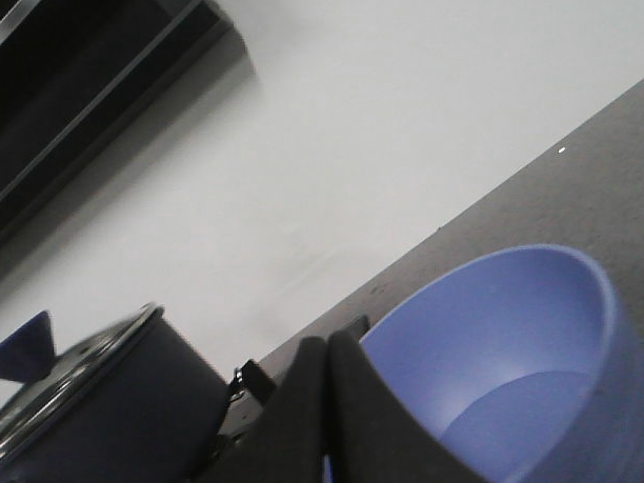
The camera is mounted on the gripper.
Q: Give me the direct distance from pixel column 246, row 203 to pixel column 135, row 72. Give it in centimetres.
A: 17.9 cm
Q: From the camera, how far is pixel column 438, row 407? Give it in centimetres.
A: 27.5 cm
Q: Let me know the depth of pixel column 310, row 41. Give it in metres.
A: 0.540 m
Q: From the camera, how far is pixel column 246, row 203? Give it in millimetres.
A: 599 mm
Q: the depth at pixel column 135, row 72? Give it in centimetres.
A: 51.1 cm
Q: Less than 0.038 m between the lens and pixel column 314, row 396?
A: no
